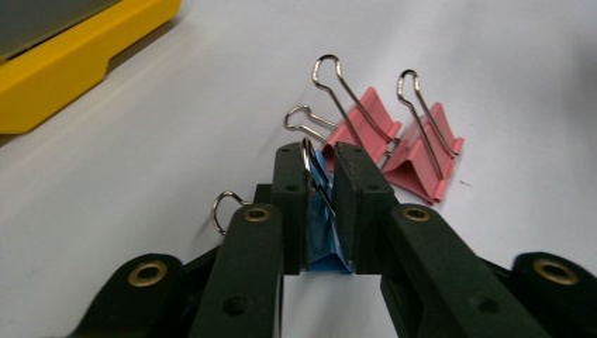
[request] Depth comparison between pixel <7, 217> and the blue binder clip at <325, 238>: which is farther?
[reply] That's pixel <7, 217>.
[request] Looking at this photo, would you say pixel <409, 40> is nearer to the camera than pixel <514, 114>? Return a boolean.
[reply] False
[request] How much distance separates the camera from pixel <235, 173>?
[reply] Somewhere near 14.4 centimetres.
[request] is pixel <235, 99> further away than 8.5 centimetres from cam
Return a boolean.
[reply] True
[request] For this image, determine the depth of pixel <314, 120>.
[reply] Approximately 16.7 centimetres.
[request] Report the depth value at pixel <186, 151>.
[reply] That's 15.0 centimetres.
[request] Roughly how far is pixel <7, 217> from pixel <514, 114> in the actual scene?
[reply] Somewhere around 25.8 centimetres.
